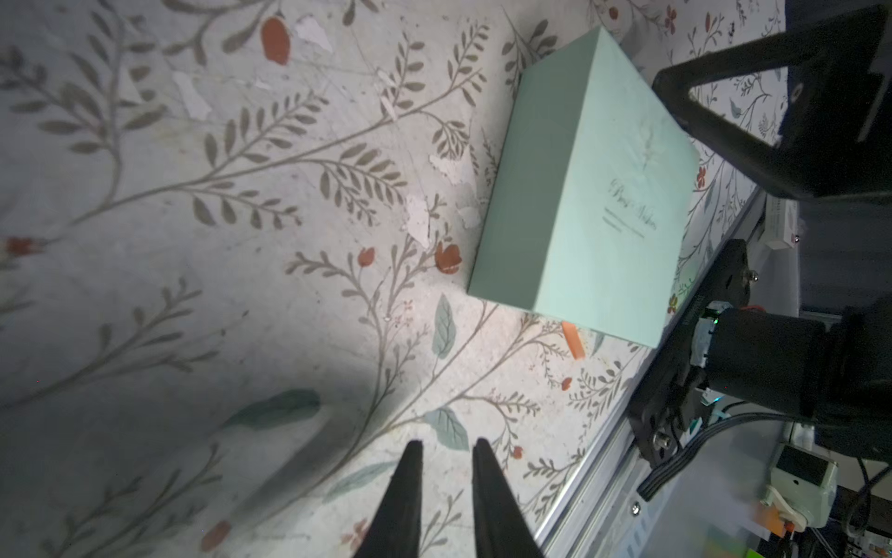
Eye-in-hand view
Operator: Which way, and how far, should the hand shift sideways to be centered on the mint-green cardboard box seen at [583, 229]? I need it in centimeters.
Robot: 4.7 right
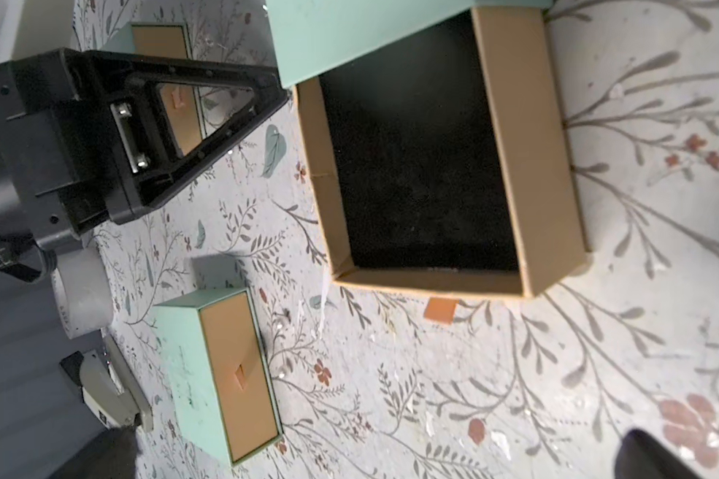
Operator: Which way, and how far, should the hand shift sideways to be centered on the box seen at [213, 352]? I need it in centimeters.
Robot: 10.1 left
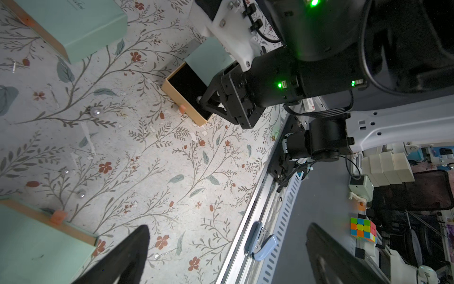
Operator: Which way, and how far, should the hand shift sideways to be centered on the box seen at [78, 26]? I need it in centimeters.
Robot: 17.2 left
